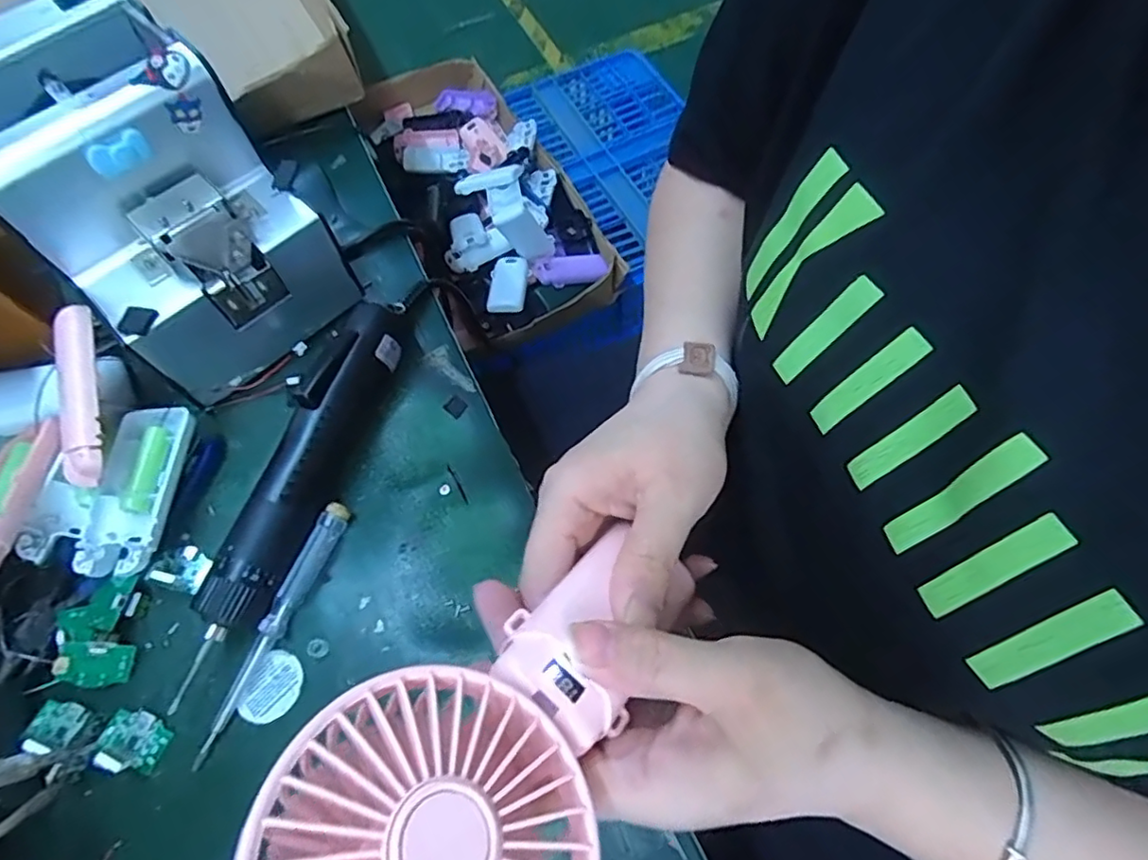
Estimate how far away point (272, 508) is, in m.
0.324
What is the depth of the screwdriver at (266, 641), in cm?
31.6
